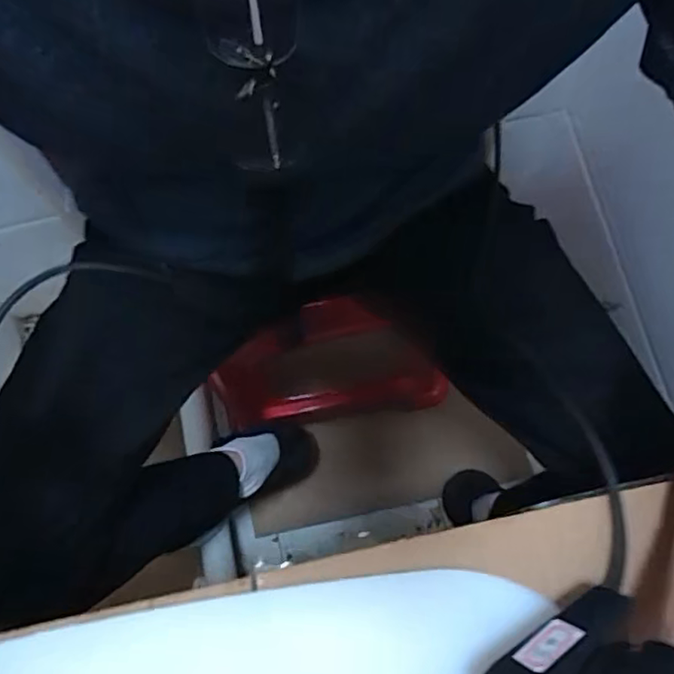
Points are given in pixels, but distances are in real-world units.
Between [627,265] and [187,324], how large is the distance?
24.84 inches

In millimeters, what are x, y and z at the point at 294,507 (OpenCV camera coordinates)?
(-77, 317, 1046)

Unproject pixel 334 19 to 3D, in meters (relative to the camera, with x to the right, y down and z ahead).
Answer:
(-0.001, -0.129, 0.267)

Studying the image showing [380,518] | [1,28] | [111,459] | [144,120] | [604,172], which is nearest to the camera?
[1,28]

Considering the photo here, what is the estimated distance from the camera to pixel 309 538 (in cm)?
101.7

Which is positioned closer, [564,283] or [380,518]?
[564,283]

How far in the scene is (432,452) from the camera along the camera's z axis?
103.3 cm

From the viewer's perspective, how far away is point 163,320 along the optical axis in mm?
538

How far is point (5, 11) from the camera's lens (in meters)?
0.257

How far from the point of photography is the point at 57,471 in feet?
1.624

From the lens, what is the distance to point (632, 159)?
0.883 m

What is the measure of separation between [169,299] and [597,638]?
1.418ft

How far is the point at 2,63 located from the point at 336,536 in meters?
0.888

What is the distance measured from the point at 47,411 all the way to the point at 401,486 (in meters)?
0.674

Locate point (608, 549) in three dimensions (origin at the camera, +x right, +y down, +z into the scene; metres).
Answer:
(0.127, 0.101, 0.269)

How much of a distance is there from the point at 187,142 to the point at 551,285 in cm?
36.4

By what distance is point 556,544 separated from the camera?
0.276m

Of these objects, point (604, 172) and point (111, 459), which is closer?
point (111, 459)

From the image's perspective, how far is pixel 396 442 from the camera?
104.2cm

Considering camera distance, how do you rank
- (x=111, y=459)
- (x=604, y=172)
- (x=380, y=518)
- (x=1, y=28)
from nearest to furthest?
(x=1, y=28) < (x=111, y=459) < (x=604, y=172) < (x=380, y=518)

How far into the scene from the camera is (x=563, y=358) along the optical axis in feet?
1.806

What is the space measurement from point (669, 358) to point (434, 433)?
1.316 feet

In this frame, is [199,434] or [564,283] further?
[199,434]
